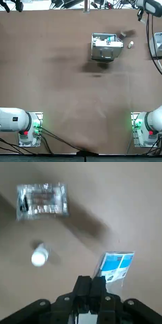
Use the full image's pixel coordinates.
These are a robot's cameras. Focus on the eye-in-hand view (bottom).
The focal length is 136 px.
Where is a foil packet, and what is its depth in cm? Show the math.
Location: (42, 201)
Opposite edges: (17, 202), (67, 199)
Size in pixels = √((67 − 17)² + (202 − 199)²) = 50 px
Physical size ≈ 11.1 cm
Depth = focal length × physical size / size in pixels = 136 × 11.1 / 50 = 30.2 cm
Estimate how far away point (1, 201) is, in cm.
29.2
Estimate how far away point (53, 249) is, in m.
0.344
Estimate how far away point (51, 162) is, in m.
0.281
